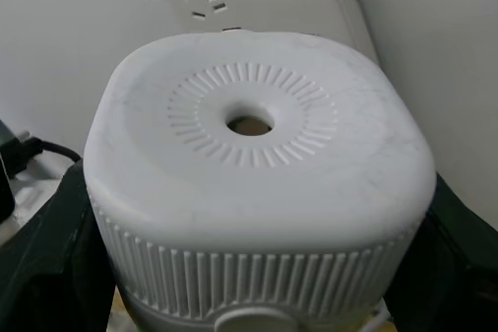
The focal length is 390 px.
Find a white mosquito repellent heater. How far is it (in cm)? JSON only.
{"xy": [260, 166], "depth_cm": 6.1}
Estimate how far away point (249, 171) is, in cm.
6.1
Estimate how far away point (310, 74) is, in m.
0.078
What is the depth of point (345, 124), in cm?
6.7
